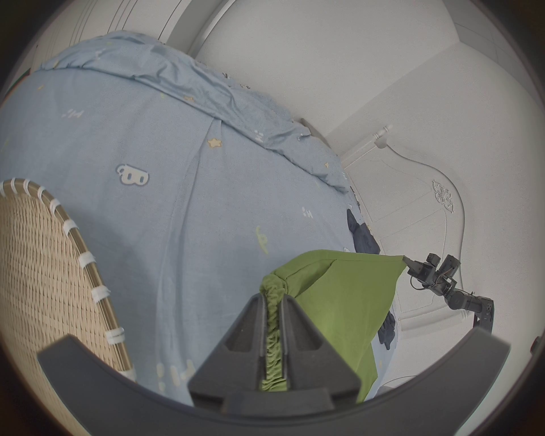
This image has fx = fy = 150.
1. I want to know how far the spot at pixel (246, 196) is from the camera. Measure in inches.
11.3 inches.
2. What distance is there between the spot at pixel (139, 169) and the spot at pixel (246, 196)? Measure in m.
0.191 metres.
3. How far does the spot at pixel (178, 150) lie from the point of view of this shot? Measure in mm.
225 millimetres.
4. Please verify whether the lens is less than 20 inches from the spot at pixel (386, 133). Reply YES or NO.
NO.
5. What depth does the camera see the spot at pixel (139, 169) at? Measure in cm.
16.5 centimetres.
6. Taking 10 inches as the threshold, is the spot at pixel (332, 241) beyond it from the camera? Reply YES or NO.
YES.
